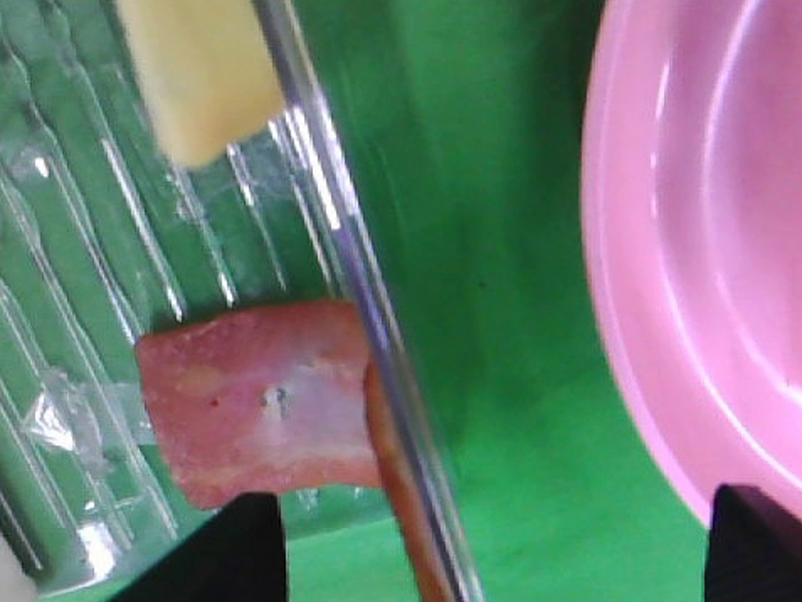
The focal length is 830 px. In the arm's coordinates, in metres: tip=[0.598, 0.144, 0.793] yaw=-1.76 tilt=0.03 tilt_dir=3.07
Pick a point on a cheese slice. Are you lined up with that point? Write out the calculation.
Cheese slice: pixel (205, 73)
Where the gripper would land: (487, 370)
Error right in the picture ≈ -0.030 m
Error up in the picture ≈ 0.067 m
Picture right, in the arm's axes = (cos(yaw), sin(yaw)) = (cos(-1.76), sin(-1.76)) = (-0.188, -0.982)
Picture up, in the arm's axes = (-sin(yaw), cos(yaw)) = (0.982, -0.188)
Move = error right × picture right + error up × picture up = -0.030 × (-0.188, -0.982) + 0.067 × (0.982, -0.188) = (0.071, 0.017) m
Target = tip + move = (0.598, 0.144) + (0.071, 0.017) = (0.669, 0.161) m
Length of the move = √(0.071² + 0.017²) = 0.073 m
Lined up (within 0.02 m)? 0.073 ≥ 0.02, so no
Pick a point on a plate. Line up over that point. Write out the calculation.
Plate: pixel (728, 135)
Where the gripper would land: (487, 370)
Error right in the picture ≈ 0.043 m
Error up in the picture ≈ 0.050 m
Picture right, in the arm's axes = (cos(yaw), sin(yaw)) = (cos(-1.76), sin(-1.76)) = (-0.188, -0.982)
Picture up, in the arm's axes = (-sin(yaw), cos(yaw)) = (0.982, -0.188)
Move = error right × picture right + error up × picture up = 0.043 × (-0.188, -0.982) + 0.050 × (0.982, -0.188) = (0.041, -0.052) m
Target = tip + move = (0.598, 0.144) + (0.041, -0.052) = (0.639, 0.092) m
Length of the move = √(0.041² + (-0.052)²) = 0.066 m
Lined up already (within 0.02 m)? 0.066 ≥ 0.02, so no
